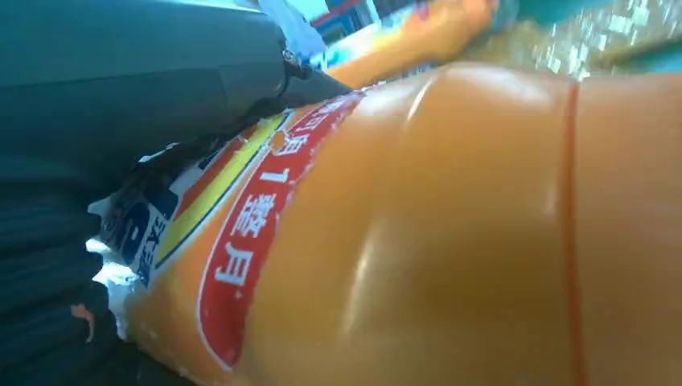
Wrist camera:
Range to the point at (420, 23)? 43.0 cm.
